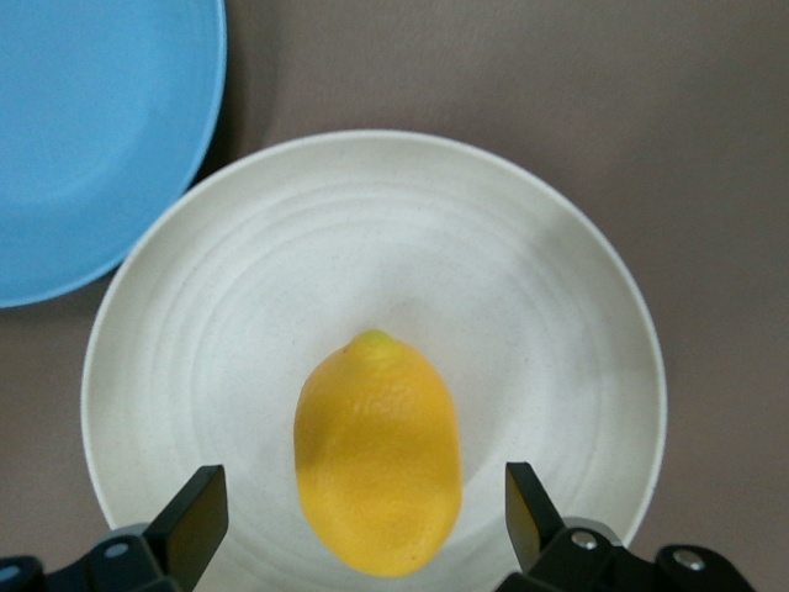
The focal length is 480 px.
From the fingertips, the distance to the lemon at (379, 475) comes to 0.005 m.
